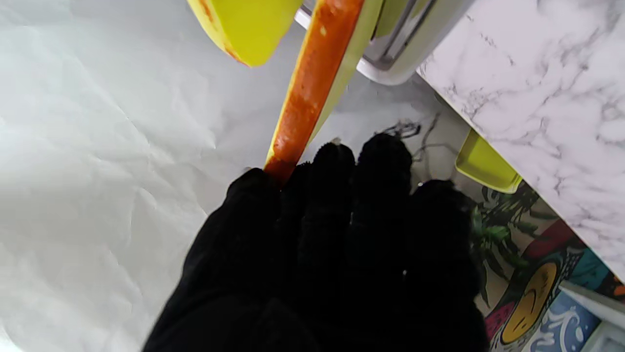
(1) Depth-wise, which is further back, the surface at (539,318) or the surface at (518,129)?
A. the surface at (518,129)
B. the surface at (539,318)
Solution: B
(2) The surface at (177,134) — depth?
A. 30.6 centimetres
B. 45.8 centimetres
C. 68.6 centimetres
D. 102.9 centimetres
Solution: C
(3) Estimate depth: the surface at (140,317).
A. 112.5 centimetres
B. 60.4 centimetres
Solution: B
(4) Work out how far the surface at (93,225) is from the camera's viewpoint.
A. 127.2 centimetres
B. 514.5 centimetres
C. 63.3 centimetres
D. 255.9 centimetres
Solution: C
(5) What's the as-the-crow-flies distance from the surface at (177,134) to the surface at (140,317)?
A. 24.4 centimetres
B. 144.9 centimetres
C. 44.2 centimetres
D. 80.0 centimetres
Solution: C
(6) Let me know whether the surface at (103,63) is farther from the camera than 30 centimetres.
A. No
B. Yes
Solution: B
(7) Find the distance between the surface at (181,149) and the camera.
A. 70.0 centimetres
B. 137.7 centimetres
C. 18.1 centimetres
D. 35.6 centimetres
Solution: A
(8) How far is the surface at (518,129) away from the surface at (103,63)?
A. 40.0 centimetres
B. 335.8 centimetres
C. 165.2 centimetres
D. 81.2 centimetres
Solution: D
